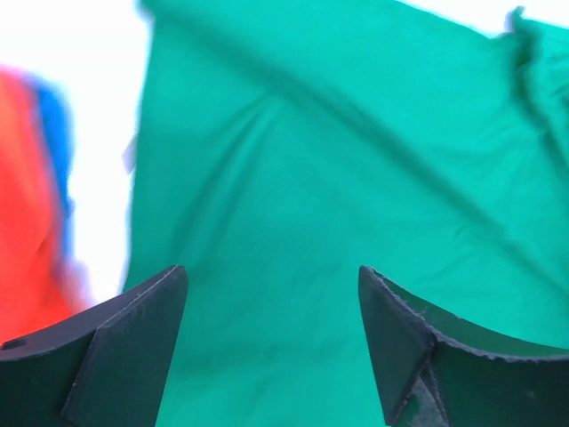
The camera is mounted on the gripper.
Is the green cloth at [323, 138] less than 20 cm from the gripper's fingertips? yes
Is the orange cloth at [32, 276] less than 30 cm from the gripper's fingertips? yes
